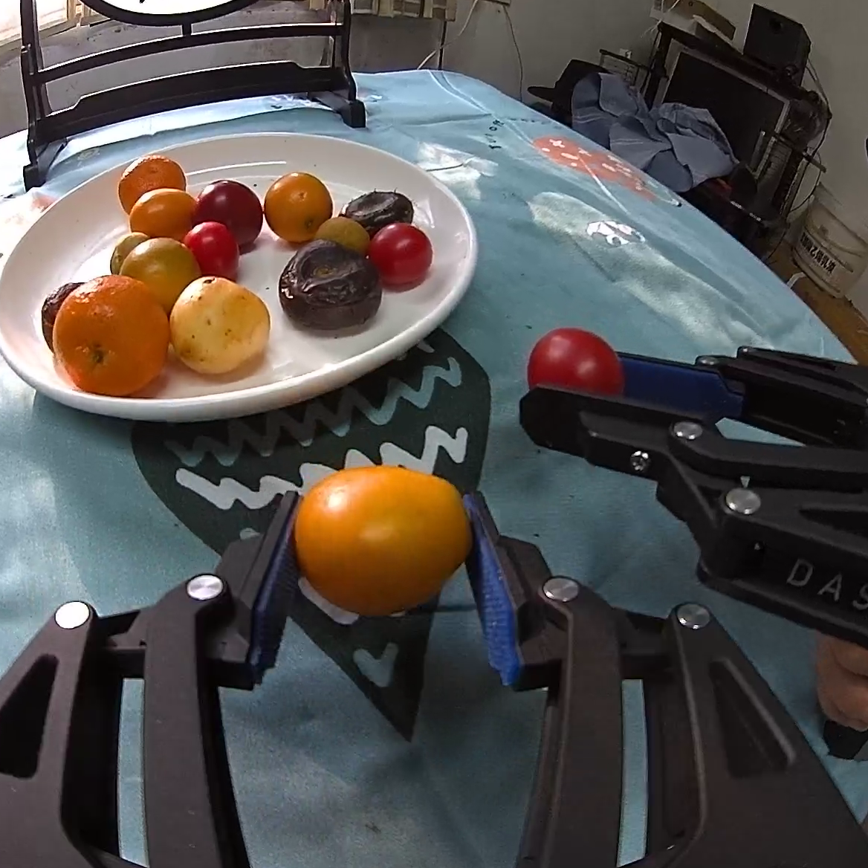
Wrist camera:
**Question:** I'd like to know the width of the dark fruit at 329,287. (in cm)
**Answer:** 4.5 cm.

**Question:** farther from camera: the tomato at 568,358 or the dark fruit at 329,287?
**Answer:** The dark fruit.

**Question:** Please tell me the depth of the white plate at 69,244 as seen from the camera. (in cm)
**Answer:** 21.9 cm.

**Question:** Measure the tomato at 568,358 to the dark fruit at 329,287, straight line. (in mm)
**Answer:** 102 mm.

